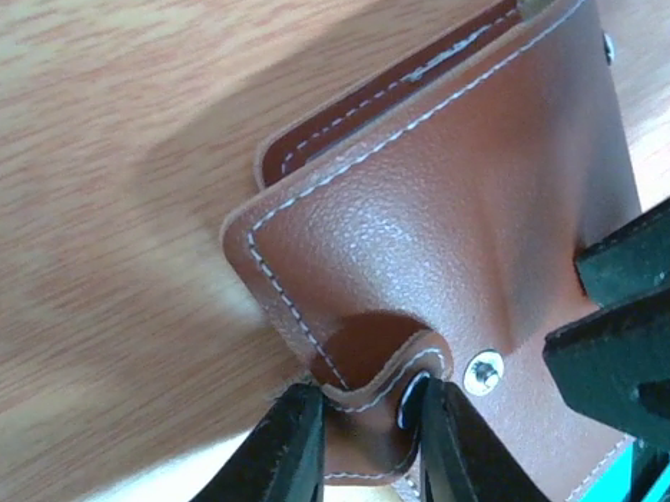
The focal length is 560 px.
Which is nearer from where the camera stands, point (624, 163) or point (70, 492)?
point (70, 492)

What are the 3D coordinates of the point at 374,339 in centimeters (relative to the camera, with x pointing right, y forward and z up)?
(0.6, 8.7, -1.4)

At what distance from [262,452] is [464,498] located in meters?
0.024

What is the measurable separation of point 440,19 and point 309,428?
70 mm

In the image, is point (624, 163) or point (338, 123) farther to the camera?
point (624, 163)

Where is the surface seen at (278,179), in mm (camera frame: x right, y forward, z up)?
(-8, 84, 11)

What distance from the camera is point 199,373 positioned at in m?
0.094

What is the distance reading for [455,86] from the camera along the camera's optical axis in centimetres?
8.4

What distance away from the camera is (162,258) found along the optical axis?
0.278 ft

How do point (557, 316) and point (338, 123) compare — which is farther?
point (557, 316)

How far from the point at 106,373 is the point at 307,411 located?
30mm

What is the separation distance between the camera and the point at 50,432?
0.281 ft

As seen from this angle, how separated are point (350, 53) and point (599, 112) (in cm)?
4.9

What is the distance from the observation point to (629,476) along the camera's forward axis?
0.167 metres

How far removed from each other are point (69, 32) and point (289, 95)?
31mm

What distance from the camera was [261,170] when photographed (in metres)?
0.084

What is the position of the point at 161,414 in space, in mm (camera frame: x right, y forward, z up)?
(-28, 93, -26)

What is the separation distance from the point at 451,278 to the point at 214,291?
0.039 metres

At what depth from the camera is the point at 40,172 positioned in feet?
0.243

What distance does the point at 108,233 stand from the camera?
0.263 ft

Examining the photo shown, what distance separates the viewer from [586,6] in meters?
0.092
